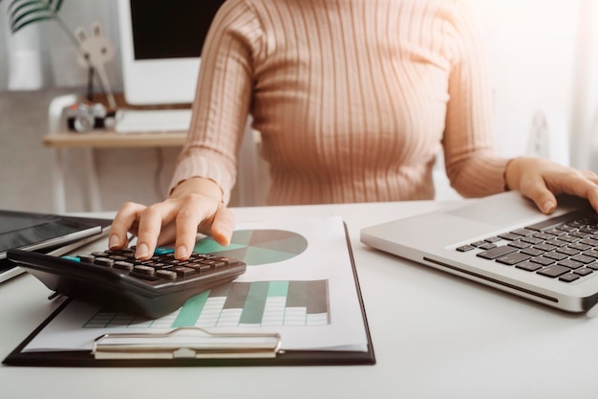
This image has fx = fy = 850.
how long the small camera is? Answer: Approx. 10.7 centimetres.
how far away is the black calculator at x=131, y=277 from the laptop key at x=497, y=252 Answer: Approx. 27.2 centimetres.
